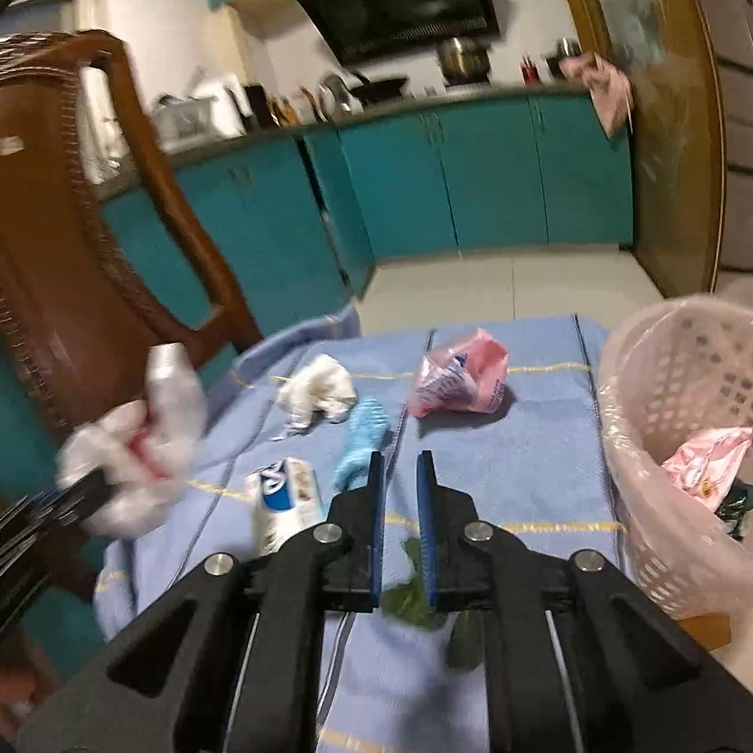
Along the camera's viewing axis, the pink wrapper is 254 mm out.
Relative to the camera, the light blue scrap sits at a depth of 277 mm.
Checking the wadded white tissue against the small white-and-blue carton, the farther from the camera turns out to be the wadded white tissue.
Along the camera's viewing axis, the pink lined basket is 272 mm out.
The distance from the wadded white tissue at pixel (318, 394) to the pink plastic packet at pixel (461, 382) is 140 mm.
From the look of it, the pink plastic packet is 280 mm from the camera.
